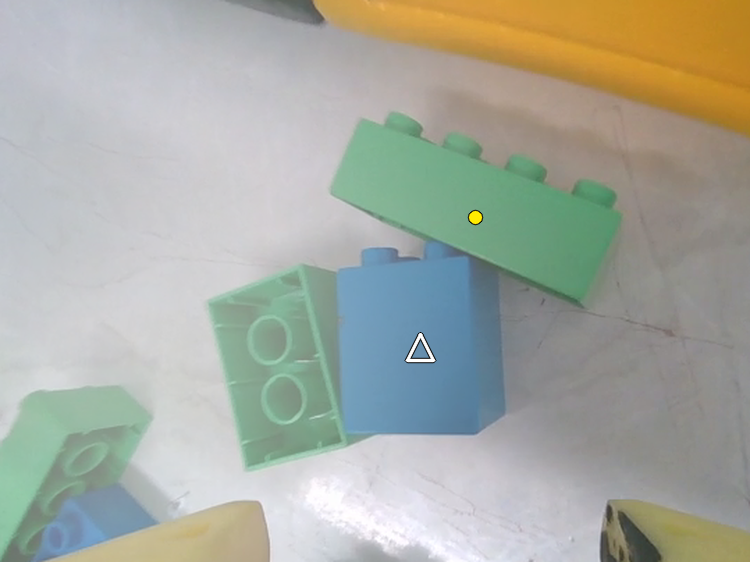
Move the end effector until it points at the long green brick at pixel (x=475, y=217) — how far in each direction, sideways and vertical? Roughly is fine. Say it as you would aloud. nine millimetres right, forty-one millimetres up
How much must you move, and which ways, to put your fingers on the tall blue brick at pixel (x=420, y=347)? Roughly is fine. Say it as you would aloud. three millimetres left, fifteen millimetres up, thirty-eight millimetres forward
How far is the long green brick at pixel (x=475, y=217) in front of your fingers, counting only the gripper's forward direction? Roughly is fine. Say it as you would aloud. forty-seven millimetres
